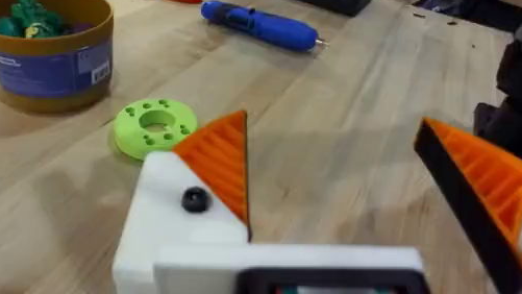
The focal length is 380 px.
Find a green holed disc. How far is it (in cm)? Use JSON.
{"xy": [155, 122], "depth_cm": 42.6}
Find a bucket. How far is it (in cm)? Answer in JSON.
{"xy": [53, 71], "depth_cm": 38.3}
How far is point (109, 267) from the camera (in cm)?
29.1
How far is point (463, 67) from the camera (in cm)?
65.7
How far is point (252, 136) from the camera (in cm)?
43.8
